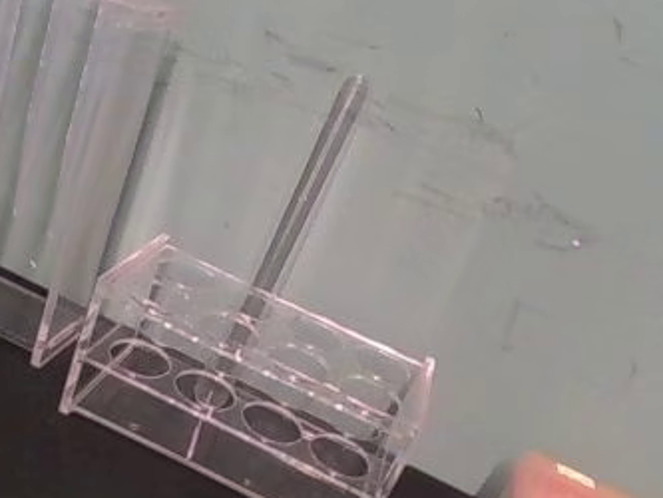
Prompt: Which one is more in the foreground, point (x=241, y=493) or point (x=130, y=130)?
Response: Point (x=241, y=493)

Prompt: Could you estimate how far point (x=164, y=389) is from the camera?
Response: 39.0 centimetres

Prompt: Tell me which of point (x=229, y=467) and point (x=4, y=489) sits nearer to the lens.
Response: Point (x=4, y=489)

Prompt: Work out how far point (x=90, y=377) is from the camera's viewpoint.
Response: 37.8 centimetres

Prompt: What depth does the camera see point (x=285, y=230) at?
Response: 41.2 centimetres

